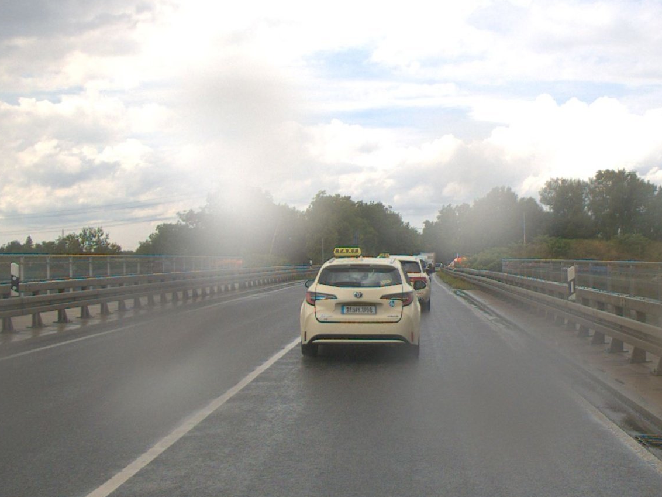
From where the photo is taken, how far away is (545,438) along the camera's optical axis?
7.78 meters

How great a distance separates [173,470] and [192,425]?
1.63 metres

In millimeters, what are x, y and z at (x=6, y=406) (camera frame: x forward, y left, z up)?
(9686, 3190, -1488)

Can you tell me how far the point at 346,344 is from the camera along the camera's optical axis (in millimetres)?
13019

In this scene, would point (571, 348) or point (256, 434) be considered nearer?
point (256, 434)

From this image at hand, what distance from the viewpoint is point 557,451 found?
24.0ft

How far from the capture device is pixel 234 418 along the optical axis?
9017 millimetres

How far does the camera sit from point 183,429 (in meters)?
8.36

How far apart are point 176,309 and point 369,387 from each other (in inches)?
610

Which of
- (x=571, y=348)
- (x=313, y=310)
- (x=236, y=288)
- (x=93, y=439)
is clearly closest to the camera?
(x=93, y=439)

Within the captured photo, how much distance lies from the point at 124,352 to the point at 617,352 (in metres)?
7.52

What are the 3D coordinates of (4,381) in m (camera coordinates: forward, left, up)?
(11.58, 3.83, -1.50)

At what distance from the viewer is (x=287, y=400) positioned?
994 centimetres

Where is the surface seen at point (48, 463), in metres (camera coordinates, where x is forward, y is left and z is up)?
(7.21, 2.07, -1.52)

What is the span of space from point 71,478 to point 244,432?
6.32 feet

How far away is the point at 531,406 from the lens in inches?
369

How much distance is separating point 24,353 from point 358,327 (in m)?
5.33

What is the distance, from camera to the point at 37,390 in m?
10.8

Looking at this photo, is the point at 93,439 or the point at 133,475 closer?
the point at 133,475

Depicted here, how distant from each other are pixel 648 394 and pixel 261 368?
17.3ft

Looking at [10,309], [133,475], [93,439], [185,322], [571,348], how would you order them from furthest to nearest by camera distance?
[185,322] > [10,309] > [571,348] > [93,439] > [133,475]

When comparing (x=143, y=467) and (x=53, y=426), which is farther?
(x=53, y=426)

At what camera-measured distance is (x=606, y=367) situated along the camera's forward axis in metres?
12.0
